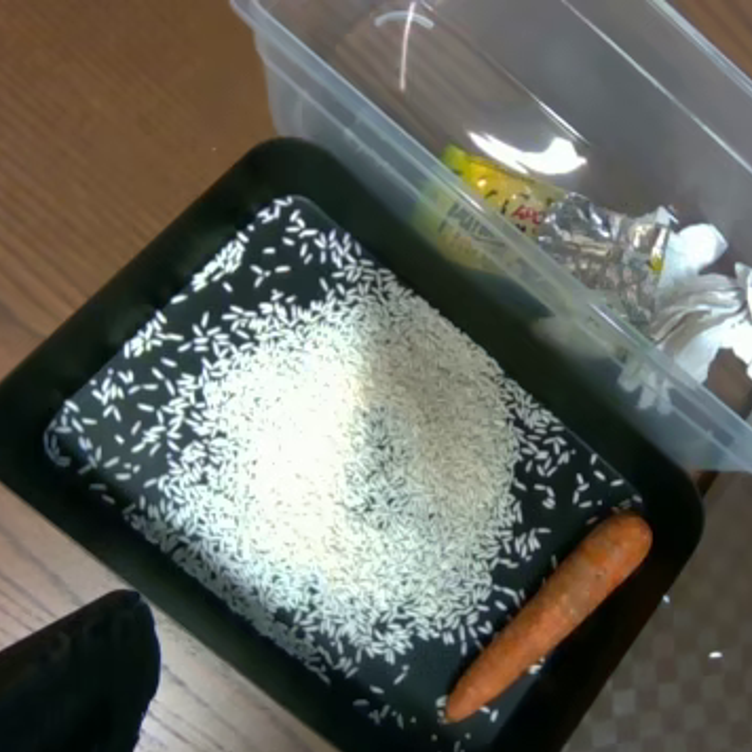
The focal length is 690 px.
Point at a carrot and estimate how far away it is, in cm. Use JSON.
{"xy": [600, 562], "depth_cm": 32.1}
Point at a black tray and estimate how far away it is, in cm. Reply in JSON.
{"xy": [286, 167], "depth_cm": 32.0}
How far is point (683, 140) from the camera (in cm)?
34.2
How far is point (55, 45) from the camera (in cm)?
32.0
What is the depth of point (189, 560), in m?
0.301
